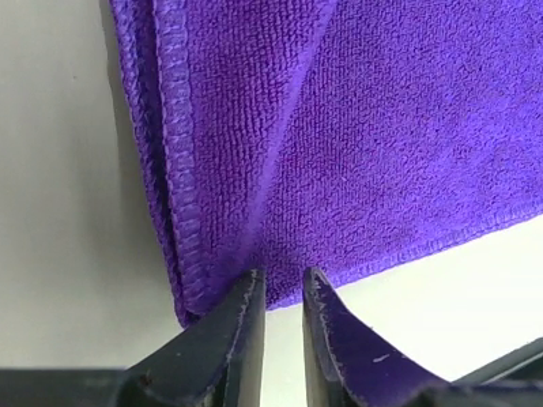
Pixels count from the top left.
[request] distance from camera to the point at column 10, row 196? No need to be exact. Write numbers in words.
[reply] eleven centimetres
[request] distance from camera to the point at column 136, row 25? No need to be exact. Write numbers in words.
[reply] eleven centimetres
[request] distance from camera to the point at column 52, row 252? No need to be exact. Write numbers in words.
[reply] twelve centimetres
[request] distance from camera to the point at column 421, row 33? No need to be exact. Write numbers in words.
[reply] fifteen centimetres
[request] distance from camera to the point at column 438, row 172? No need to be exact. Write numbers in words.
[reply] seventeen centimetres
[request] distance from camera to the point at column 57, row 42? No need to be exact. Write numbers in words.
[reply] eleven centimetres
